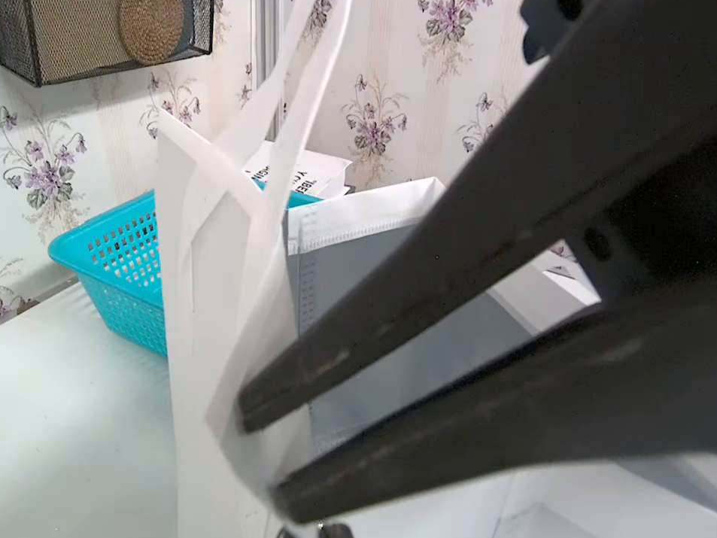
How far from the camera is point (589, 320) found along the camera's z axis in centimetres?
6.8

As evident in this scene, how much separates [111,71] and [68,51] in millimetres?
60

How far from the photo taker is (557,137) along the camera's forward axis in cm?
6.3

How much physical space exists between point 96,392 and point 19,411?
0.067m

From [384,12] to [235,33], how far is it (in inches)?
9.88

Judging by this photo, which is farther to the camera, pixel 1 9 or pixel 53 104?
pixel 53 104

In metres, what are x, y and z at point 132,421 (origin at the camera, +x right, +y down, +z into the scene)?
(-0.211, 0.132, 0.455)

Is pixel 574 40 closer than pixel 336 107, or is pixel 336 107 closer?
pixel 574 40

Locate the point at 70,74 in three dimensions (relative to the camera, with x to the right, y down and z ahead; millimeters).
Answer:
(-301, -190, 502)

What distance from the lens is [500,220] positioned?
6.5 centimetres

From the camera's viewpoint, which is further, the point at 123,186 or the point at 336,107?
the point at 336,107

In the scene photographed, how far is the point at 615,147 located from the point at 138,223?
612 millimetres

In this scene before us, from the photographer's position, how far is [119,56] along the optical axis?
552mm

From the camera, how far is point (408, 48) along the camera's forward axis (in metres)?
0.807

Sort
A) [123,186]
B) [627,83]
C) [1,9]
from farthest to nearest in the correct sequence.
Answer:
[123,186], [1,9], [627,83]

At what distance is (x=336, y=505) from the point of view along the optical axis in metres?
0.080

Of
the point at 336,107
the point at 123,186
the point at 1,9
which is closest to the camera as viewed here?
the point at 1,9

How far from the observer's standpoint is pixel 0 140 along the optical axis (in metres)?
0.544

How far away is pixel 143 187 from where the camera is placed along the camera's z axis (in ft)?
2.453

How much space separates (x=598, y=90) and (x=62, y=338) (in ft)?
1.956

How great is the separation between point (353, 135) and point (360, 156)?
39 millimetres

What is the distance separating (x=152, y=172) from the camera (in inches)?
29.74

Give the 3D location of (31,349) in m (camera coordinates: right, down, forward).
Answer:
(-0.350, 0.080, 0.517)
